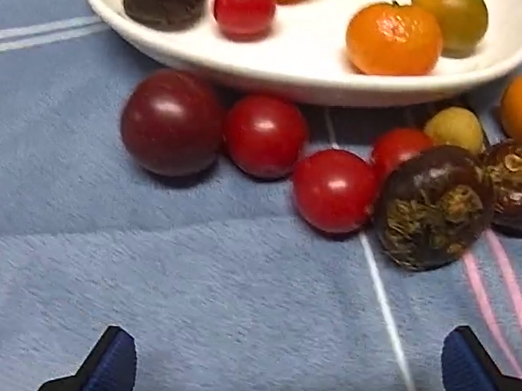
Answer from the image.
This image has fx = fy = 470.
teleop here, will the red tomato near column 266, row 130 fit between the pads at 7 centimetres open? yes
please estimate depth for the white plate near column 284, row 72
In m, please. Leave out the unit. 0.160
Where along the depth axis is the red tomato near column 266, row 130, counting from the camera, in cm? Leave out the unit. 16.7
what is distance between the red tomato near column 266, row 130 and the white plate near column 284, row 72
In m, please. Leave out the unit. 0.022
